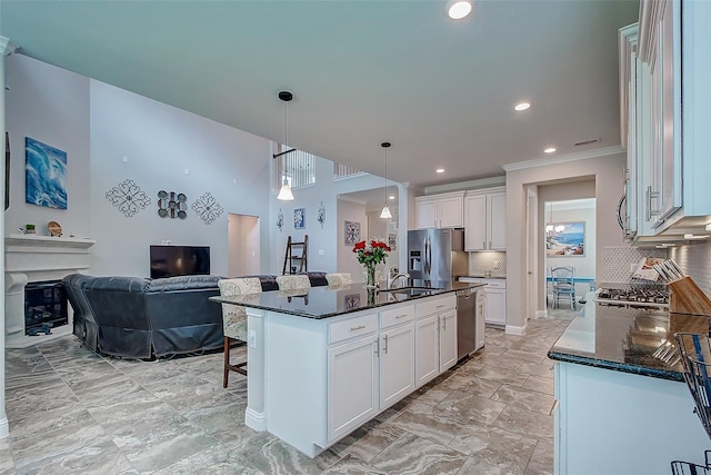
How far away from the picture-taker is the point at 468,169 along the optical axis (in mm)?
5176

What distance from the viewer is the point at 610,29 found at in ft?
6.23

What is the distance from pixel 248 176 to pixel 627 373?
866 centimetres

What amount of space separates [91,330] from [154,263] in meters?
2.83

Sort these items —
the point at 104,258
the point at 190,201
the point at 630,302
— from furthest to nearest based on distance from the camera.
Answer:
the point at 190,201 > the point at 104,258 > the point at 630,302

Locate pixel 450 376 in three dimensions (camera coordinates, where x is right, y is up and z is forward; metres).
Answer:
(0.96, -1.40, 3.28)

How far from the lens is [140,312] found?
3604mm

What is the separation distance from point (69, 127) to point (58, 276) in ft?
8.02

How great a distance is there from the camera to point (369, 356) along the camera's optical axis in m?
2.26

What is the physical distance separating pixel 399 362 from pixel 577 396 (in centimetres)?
150

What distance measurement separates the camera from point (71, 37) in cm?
200

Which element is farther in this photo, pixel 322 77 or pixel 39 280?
pixel 39 280

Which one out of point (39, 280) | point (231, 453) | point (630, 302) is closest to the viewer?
point (231, 453)

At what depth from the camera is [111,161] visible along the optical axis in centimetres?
618

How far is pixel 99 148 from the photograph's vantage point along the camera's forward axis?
19.7 feet

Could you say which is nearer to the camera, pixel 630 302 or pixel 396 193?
pixel 630 302

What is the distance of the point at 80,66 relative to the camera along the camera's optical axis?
2322 millimetres

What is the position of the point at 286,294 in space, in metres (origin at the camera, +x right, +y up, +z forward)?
(-0.61, -0.50, 2.86)

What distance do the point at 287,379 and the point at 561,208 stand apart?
853cm

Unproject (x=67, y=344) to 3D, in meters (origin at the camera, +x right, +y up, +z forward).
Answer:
(-3.91, -1.45, 4.43)

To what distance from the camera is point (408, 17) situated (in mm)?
1830

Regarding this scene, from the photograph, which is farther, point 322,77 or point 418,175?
point 418,175

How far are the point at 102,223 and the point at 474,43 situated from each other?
6.81 meters
